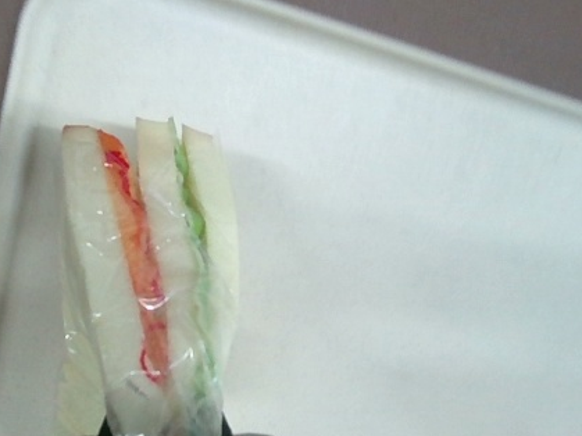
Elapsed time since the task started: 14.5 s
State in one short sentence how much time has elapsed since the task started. 14.5 seconds have elapsed since the task started.
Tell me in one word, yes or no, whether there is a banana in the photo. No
For the sandwich at (152, 307) and the surface at (528, 63), which is farther from the camera? Tell me briefly. That would be the surface at (528, 63).
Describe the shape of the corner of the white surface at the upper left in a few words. Rounded corner
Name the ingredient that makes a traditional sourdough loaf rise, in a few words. A sourdough starter (wild yeast)
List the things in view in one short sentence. A plastic-wrapped sandwich, a white tray with a raised rim, a brownish-grey surface beyond it and dark gripper tips at the bottom edge are in view.
